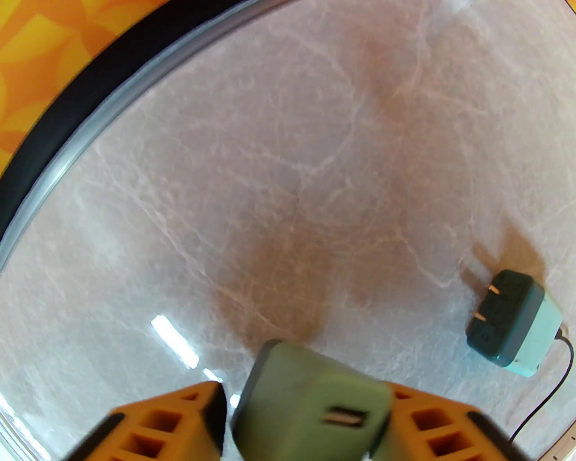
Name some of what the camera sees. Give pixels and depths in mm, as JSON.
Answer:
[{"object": "tabletop", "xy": [270, 180], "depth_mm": 114}, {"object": "green USB charger", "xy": [292, 373], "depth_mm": 73}]

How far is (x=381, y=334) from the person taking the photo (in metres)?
0.121

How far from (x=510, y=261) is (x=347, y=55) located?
12.7 centimetres

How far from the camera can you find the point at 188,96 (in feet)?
0.361

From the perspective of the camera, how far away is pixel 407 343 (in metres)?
0.122

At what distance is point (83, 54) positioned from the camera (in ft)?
0.331

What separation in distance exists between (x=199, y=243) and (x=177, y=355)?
5.2cm

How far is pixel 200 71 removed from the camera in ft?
0.359

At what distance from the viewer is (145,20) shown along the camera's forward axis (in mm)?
108

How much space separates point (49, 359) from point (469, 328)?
8.96 inches

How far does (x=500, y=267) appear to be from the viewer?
120mm

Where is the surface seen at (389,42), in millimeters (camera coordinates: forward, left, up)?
(110, -47, 92)

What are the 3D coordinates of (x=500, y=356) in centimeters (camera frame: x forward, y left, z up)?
(9.7, -9.2, -5.0)

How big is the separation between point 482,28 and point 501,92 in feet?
0.145

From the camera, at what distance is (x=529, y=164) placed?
0.382 feet
